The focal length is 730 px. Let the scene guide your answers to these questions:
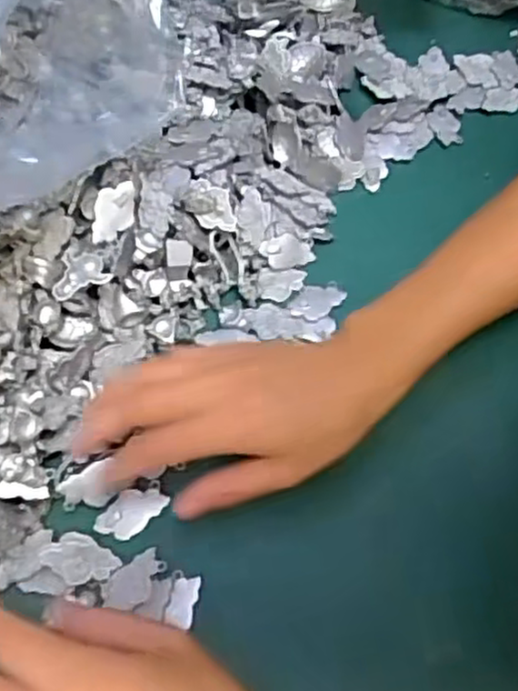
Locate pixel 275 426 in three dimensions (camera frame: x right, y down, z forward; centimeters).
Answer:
(0.9, 3.7, 35.1)

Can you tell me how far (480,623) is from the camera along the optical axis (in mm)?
383

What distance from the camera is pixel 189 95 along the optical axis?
473 millimetres

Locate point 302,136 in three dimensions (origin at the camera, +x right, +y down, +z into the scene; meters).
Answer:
(0.029, -0.141, 0.477)

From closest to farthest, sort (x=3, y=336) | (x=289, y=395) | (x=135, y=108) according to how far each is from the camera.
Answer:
(x=289, y=395) → (x=3, y=336) → (x=135, y=108)

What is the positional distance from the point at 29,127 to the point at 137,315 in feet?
0.413

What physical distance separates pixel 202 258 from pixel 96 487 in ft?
0.463

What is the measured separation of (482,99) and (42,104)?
30.9 centimetres

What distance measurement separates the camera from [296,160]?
1.550 ft

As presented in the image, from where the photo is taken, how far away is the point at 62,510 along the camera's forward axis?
0.408 m

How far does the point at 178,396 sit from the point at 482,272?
16.6 cm

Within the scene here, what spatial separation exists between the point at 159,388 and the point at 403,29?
0.362 meters

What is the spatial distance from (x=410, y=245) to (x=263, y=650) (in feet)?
0.836

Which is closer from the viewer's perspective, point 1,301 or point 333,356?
point 333,356

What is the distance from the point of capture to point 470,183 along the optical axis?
492mm

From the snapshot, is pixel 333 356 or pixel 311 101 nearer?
pixel 333 356

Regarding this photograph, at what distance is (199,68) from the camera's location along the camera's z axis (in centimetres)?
46.7

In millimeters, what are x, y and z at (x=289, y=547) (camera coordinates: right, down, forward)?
(17, 105, 403)

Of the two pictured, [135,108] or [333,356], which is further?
[135,108]

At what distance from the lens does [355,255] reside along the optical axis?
0.472 m

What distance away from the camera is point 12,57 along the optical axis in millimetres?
420

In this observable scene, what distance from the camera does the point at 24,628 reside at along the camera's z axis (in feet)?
0.995

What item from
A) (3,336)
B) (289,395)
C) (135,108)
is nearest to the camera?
(289,395)
